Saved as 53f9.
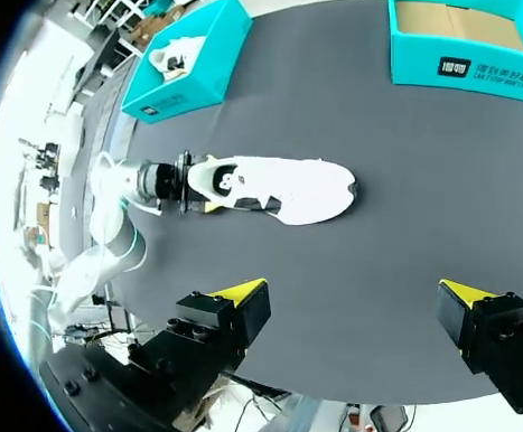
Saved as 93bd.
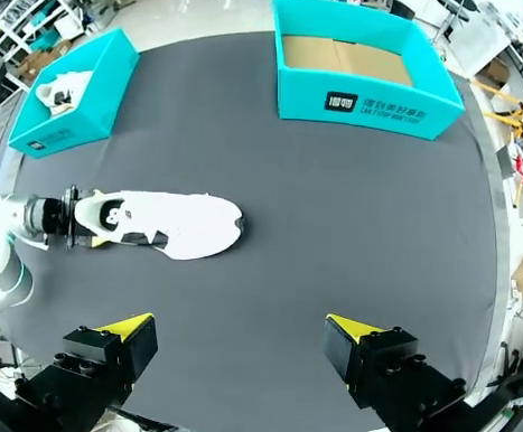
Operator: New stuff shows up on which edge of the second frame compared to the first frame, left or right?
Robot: right
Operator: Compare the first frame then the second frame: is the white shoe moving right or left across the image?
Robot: left
